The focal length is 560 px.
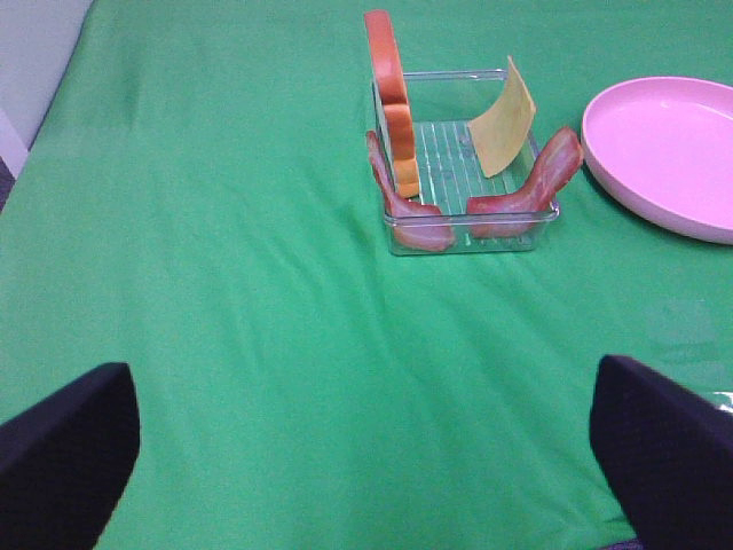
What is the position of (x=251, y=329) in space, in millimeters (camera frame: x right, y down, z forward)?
(-83, 59, 417)

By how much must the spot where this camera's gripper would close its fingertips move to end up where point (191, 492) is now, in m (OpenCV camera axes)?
(-0.104, 0.115, 0.224)

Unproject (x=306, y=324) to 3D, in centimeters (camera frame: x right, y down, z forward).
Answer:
(-4.3, 5.6, 42.0)

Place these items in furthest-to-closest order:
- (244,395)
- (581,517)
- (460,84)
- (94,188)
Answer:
(460,84) > (94,188) > (244,395) > (581,517)

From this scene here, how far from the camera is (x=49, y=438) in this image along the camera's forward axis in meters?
0.089

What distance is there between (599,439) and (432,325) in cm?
30.0

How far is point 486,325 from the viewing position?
1.371 feet

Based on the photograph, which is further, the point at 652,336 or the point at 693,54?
the point at 693,54

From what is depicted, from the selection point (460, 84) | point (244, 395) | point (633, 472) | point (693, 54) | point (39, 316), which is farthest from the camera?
point (693, 54)

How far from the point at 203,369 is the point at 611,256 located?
1.075 feet

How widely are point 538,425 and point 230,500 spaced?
19.9 cm

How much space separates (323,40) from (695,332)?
1.612 feet

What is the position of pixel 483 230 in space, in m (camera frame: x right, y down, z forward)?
(0.094, -0.015, 0.445)

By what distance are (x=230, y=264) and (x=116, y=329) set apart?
96 mm

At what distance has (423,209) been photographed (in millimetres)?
438

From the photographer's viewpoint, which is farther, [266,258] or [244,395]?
[266,258]

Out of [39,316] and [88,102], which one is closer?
[39,316]

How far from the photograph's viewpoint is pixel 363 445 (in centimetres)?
36.2

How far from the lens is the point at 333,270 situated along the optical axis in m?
0.451

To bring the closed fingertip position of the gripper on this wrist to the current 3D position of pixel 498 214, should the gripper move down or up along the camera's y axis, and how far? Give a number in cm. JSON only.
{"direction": "up", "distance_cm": 5.8}

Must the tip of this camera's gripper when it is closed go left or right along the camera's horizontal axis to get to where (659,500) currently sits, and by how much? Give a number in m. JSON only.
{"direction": "right", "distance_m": 0.051}

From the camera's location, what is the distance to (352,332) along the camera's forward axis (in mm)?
415

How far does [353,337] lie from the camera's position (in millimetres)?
412

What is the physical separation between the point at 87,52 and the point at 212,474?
52.5 centimetres

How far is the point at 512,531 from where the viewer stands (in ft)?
1.082

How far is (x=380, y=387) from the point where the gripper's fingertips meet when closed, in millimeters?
273

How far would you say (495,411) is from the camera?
14.78 inches
